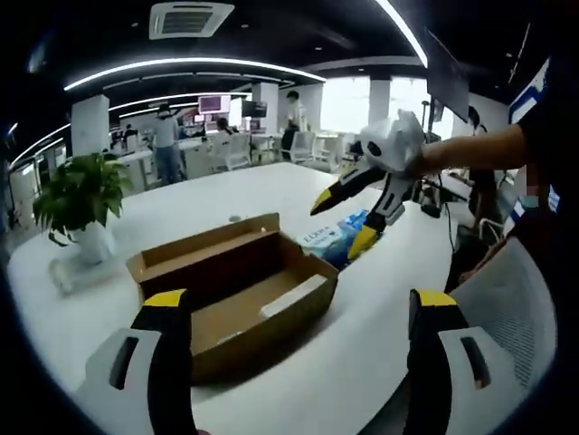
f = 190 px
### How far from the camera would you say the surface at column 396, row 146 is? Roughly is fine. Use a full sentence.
The distance between the lens and the surface at column 396, row 146 is 20 centimetres.

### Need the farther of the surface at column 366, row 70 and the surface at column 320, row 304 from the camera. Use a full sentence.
Seen from the camera, of the surface at column 366, row 70 and the surface at column 320, row 304 the further one is the surface at column 366, row 70.

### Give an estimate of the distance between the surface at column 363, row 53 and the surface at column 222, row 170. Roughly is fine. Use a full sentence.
As the crow flies, the surface at column 363, row 53 to the surface at column 222, row 170 is 397 centimetres.

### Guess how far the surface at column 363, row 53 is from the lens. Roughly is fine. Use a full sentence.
Looking through the camera, the surface at column 363, row 53 is about 310 centimetres away.

